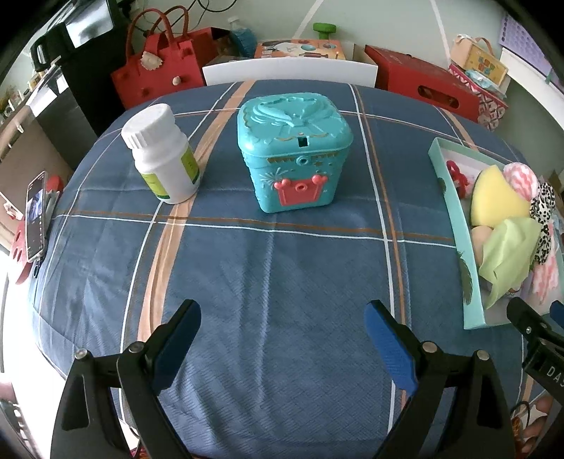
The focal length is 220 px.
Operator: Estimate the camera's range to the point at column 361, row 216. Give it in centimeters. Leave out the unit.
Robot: 18.8
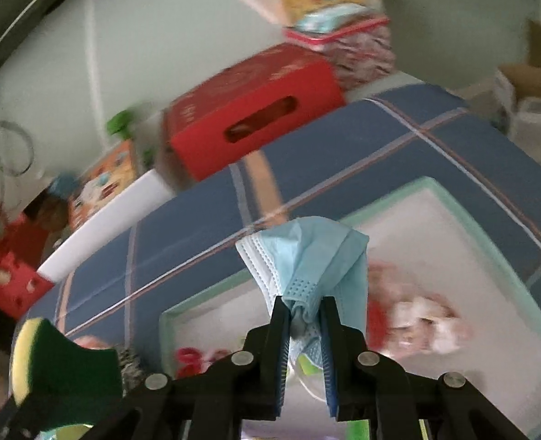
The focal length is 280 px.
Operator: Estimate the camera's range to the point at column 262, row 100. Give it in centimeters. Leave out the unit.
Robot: 47.8
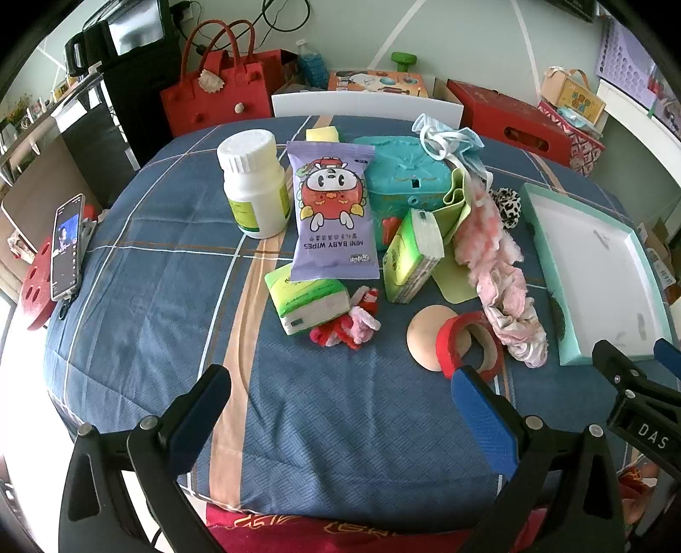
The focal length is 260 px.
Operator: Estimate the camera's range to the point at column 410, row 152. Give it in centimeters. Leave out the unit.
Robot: 18.1
